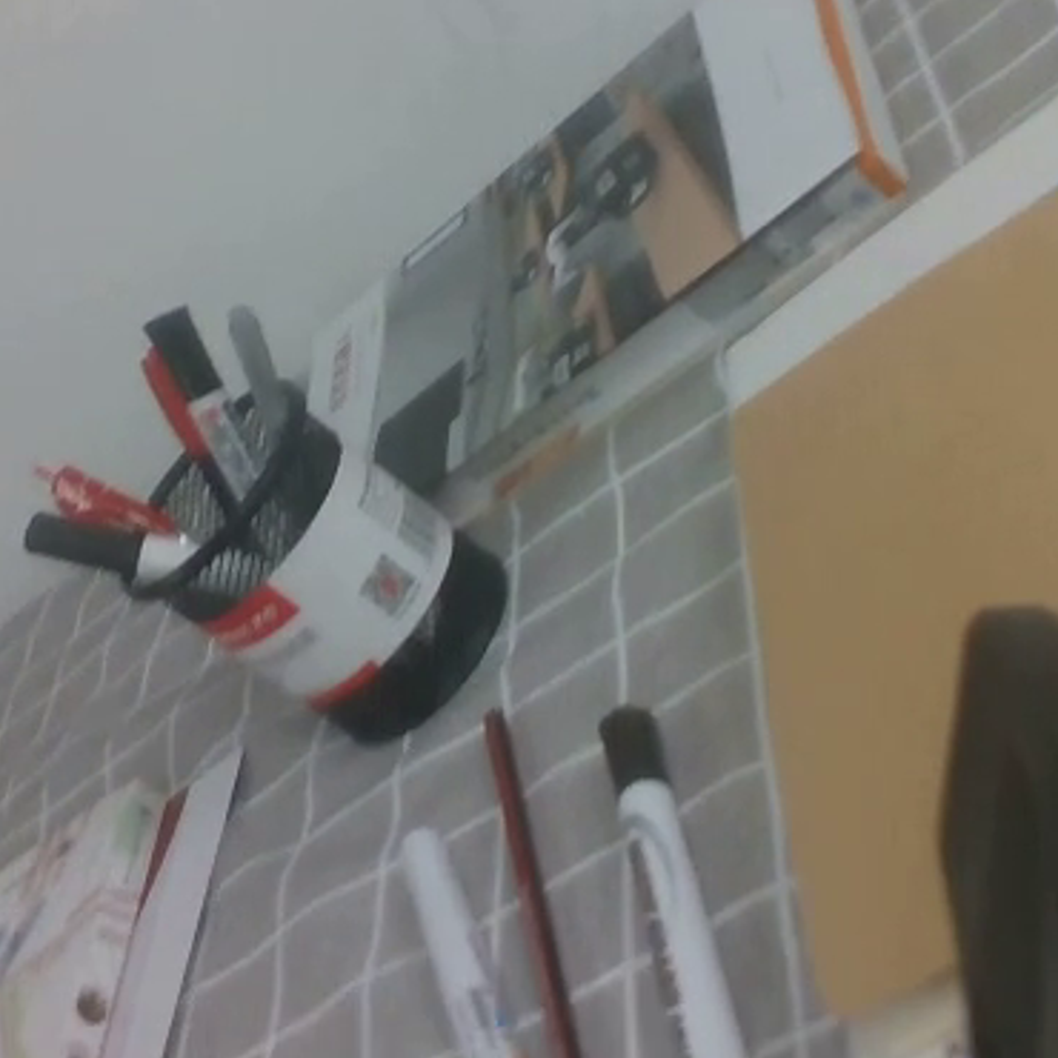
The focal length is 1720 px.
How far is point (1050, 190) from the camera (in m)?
0.454
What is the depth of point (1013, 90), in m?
0.532
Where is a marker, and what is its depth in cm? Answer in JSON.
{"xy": [630, 730], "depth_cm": 45.1}
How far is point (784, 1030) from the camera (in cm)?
36.4
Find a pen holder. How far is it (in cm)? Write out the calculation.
Pixel: (330, 581)
Opposite edges: (178, 460), (452, 690)
Apparent span = √((452 - 178)² + (690 - 460)²) = 358 px
True span ≈ 11.9 cm
Distance from the camera = focal length · true span / apparent span = 1720 · 11.9 / 358 = 57.2 cm
